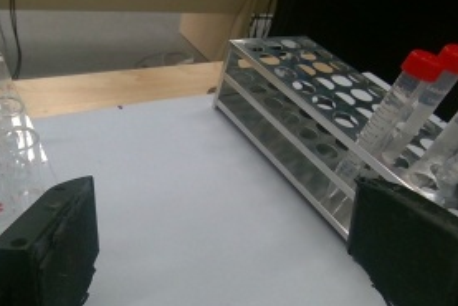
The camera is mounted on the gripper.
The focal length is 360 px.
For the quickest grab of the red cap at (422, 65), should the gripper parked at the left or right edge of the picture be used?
right
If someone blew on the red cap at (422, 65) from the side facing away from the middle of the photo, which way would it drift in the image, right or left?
left
